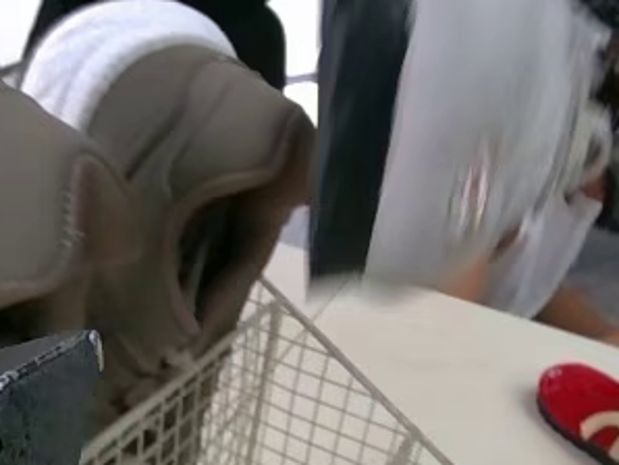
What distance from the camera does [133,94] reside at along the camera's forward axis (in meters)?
0.259

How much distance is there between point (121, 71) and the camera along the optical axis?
265 millimetres

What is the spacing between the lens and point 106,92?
26.4cm

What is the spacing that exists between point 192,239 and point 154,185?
37mm

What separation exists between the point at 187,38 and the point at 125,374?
0.367 ft

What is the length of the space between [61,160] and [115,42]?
0.123m

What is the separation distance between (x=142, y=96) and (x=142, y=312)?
6.7cm

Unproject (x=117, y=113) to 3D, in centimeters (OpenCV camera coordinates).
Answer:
(-6.0, -3.7, 25.9)

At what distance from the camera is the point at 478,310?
81.3 centimetres

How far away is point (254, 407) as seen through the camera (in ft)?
1.245

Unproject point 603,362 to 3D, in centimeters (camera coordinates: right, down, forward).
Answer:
(27.4, 12.1, 75.3)

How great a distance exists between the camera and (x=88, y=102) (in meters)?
0.266

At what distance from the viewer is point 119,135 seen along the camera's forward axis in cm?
25.6

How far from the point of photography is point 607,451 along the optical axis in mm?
596

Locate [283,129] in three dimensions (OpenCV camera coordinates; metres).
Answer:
(-0.008, -0.030, 0.247)

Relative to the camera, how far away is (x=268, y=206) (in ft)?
0.910
